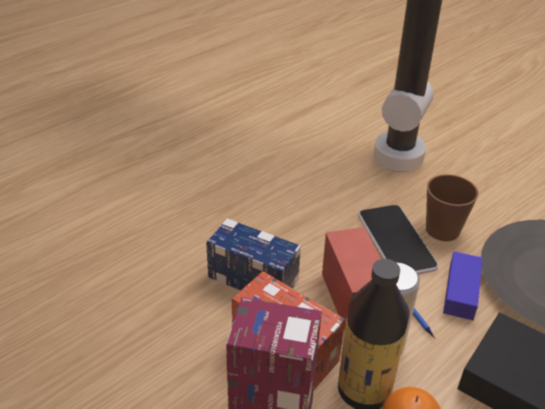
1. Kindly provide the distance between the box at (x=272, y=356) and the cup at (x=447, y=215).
45.3cm
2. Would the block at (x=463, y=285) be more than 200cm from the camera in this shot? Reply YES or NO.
NO
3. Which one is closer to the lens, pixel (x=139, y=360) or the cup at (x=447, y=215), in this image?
Pixel (x=139, y=360)
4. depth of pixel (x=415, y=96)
111.9cm
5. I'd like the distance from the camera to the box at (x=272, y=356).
68.2cm
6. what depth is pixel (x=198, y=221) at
108.9cm
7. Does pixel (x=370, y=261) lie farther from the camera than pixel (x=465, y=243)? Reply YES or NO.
NO
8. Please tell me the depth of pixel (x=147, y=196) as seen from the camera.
113.5cm
